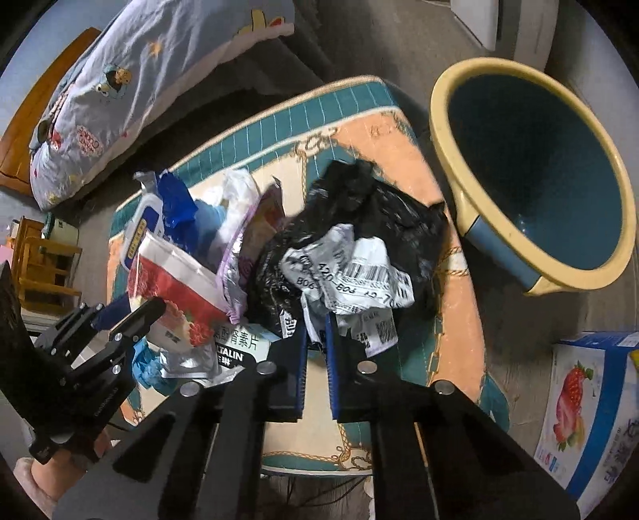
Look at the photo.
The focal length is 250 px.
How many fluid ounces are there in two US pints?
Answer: 32 US fluid ounces
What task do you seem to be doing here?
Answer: Clearing rubbish into a bin
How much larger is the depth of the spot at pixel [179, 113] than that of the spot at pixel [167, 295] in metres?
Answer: roughly 0.320 metres
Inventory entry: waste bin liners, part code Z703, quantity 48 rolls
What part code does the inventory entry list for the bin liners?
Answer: The part code listed is Z703.
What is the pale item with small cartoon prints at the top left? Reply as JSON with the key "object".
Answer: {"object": "pillow"}
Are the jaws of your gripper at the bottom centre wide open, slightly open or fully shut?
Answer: They are slightly open, with a narrow gap between the tips.
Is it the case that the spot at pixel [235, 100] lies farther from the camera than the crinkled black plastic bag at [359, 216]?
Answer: yes
